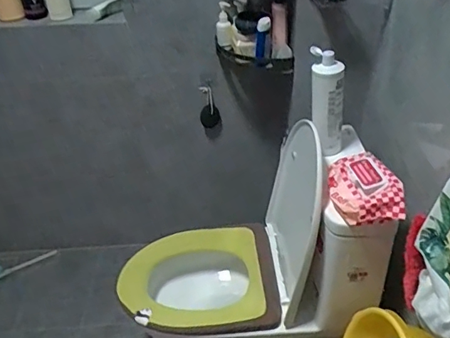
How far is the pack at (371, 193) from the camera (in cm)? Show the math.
Opposite edges: (328, 188), (403, 188)
Actual span ~ 16.2 cm
Span in the image = 403 - 328 = 75 px
Focal length ~ 470 px
Distance = focal length * actual span / span in the image = 470 * 16.2 / 75 = 101.5 cm
